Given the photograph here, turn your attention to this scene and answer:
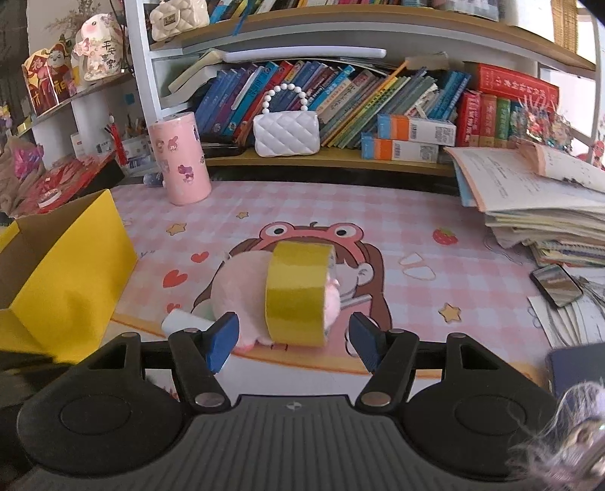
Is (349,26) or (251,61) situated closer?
(349,26)

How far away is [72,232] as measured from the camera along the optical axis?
0.758 ft

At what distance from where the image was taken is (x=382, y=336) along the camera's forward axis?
0.311 ft

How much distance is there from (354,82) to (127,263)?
507 mm

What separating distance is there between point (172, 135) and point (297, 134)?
0.23 meters

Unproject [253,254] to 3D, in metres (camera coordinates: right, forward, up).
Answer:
(-0.032, 0.238, -0.004)

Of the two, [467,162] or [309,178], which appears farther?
[309,178]

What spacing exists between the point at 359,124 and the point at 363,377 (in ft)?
1.52

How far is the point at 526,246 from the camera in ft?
1.03

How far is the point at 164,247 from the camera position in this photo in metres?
0.39

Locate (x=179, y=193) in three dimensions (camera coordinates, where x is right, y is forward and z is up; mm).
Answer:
(-206, 485, 105)

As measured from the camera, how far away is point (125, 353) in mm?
75

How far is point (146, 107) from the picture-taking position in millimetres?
509

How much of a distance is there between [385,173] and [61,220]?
56.6cm

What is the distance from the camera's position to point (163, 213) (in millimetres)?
485

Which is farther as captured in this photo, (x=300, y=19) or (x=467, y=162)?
(x=300, y=19)

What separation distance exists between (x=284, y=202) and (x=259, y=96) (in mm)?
257

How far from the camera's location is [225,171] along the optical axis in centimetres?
61.3

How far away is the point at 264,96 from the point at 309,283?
453 mm

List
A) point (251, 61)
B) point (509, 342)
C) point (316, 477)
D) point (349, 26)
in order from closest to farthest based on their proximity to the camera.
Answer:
point (316, 477) → point (509, 342) → point (349, 26) → point (251, 61)

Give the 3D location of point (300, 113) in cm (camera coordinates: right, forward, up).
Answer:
(1.7, 48.5, 25.6)

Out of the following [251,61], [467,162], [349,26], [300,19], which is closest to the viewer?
[467,162]

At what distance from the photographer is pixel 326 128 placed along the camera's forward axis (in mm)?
529
